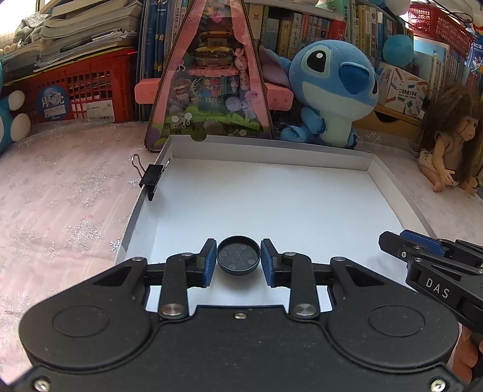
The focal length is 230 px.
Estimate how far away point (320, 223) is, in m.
0.225
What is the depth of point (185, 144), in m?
0.281
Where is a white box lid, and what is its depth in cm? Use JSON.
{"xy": [271, 195], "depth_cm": 25.1}
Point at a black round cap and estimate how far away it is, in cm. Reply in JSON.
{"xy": [238, 256], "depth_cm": 16.5}
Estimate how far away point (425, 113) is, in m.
0.363
